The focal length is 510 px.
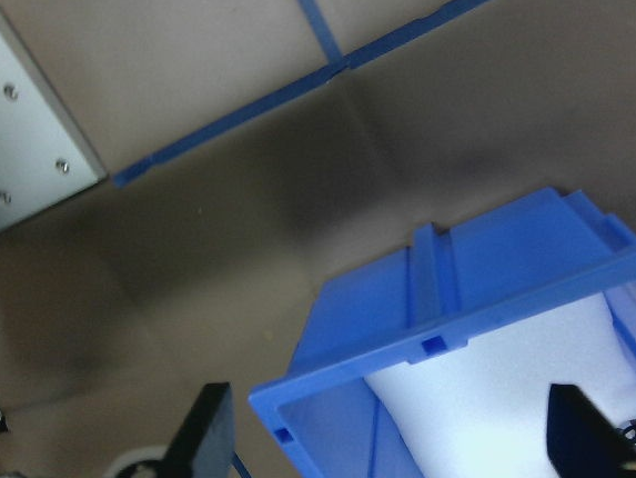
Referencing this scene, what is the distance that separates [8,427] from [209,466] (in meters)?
0.497

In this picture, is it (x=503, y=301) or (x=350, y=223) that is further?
(x=350, y=223)

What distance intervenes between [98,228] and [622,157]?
375 mm

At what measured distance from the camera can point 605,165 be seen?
317 millimetres

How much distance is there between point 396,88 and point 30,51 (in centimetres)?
25.3

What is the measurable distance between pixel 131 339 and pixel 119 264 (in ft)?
0.231

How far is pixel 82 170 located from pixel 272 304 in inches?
6.69

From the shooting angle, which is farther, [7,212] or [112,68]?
[7,212]

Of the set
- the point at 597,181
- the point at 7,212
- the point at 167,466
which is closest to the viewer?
the point at 167,466

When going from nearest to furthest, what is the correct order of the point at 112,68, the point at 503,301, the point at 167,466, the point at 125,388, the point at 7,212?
the point at 167,466
the point at 503,301
the point at 112,68
the point at 7,212
the point at 125,388

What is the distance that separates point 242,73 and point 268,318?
0.611 feet

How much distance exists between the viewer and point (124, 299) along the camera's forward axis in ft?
1.404

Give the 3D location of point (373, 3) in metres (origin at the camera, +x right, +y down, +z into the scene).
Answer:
(0.034, -0.142, 0.307)

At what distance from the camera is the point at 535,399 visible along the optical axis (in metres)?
0.363

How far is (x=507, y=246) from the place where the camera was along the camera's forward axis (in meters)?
0.274

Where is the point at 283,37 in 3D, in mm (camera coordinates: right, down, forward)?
(-22, -128, 325)

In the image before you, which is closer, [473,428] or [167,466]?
[167,466]

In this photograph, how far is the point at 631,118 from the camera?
0.304 metres

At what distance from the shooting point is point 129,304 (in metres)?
0.429

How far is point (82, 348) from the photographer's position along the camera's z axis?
0.456 meters

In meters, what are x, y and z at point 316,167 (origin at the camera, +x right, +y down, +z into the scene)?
(-0.001, -0.050, 0.354)

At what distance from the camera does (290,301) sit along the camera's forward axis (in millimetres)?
401

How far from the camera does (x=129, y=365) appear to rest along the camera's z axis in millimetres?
454
